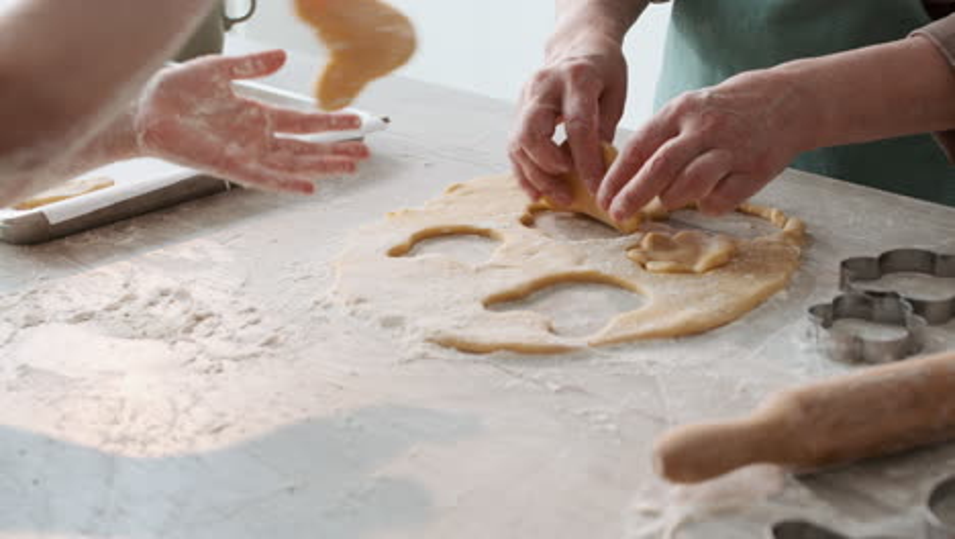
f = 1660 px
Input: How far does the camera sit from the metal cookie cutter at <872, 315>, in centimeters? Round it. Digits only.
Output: 113
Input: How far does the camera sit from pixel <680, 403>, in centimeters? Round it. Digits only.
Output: 105
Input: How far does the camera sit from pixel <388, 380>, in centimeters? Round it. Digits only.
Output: 108
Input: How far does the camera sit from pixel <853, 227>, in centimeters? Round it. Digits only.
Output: 128
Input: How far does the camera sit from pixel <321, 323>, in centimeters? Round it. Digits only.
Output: 116
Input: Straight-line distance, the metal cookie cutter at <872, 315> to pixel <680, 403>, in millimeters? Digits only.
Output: 171
